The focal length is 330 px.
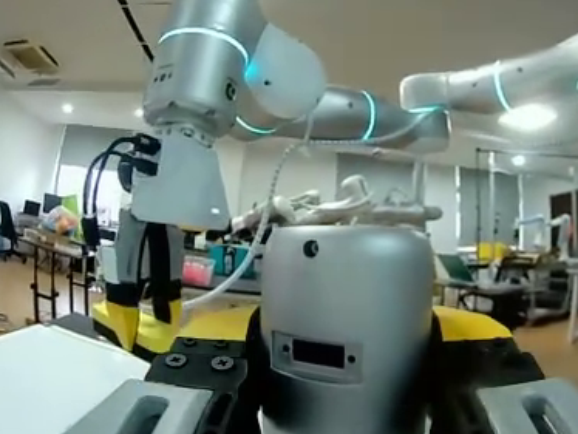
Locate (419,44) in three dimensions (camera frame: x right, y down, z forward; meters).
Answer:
(1.077, -1.467, 2.334)

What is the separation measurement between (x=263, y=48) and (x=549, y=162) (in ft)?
19.046

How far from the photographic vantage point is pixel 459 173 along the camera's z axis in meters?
5.281

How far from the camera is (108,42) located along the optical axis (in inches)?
102.42

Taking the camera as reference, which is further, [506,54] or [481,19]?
[506,54]

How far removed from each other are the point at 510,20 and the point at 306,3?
5.273 feet

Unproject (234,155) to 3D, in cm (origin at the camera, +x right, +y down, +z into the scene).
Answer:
(-86.7, -93.3, 498.4)

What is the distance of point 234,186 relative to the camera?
4967mm

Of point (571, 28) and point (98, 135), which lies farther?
point (98, 135)

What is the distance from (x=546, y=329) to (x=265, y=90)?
12.780 ft

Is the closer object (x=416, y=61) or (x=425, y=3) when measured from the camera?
(x=425, y=3)

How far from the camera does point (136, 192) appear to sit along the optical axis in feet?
0.834

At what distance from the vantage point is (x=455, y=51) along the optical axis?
91.73 inches

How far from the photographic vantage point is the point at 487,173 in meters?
4.315

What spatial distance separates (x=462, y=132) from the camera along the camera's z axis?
12.770 ft

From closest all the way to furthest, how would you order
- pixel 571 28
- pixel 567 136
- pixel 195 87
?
pixel 195 87 < pixel 571 28 < pixel 567 136

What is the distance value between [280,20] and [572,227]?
5501 millimetres

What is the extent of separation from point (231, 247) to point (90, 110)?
403.1cm

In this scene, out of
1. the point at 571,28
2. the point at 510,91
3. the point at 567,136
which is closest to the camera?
the point at 510,91

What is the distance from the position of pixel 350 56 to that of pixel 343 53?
81 mm

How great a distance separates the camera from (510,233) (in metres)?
4.243

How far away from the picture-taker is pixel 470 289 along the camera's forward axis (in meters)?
1.820

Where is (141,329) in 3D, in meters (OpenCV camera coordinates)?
(-0.146, 0.112, 0.283)
